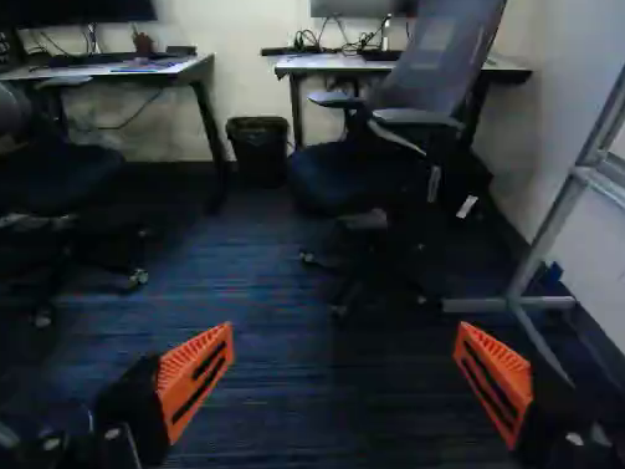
| the point at (225, 142) distance from viewpoint | 222.5 cm |
| distance camera to the point at (431, 315) | 119.0 cm |
| camera range to the point at (175, 202) | 201.1 cm |
| the point at (399, 443) camera depth | 81.9 cm |
| line length the point at (594, 297) to the point at (175, 202) | 222.6 cm |
| depth at the point at (390, 178) | 101.1 cm |
| the point at (594, 297) camera depth | 101.8 cm |
